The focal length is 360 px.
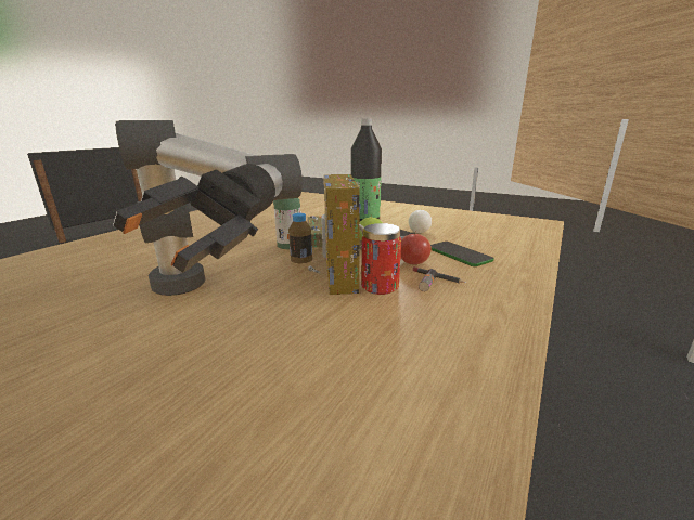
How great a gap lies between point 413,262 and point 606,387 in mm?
1140

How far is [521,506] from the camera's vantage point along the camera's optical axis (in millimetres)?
310

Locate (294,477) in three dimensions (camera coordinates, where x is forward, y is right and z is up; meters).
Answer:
(0.337, -0.049, -0.204)

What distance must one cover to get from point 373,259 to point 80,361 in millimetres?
469

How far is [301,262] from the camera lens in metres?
0.832

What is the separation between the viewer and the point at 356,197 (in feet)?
2.030

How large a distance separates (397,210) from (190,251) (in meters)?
1.007

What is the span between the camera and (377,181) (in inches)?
40.03

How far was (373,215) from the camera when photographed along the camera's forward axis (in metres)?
1.043

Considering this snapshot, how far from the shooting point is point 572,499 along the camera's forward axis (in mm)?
977

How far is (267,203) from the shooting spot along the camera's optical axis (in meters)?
0.532

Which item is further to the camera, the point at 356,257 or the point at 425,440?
the point at 356,257

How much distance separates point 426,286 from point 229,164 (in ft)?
1.359

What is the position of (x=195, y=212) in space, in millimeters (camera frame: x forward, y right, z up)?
(1294, -545, 170)

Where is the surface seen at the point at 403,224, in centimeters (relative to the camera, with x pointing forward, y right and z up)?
(112.7, 17.9, 11.1)

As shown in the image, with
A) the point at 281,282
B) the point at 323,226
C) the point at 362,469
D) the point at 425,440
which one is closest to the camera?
the point at 362,469

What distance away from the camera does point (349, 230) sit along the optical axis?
63.9cm

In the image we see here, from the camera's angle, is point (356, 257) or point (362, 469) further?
point (356, 257)

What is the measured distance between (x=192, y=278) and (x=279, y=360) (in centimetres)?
30.0

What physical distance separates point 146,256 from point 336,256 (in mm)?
528

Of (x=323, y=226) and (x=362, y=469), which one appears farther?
(x=323, y=226)

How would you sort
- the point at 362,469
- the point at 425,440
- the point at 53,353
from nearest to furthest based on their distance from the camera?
the point at 362,469
the point at 425,440
the point at 53,353

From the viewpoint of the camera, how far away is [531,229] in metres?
1.072
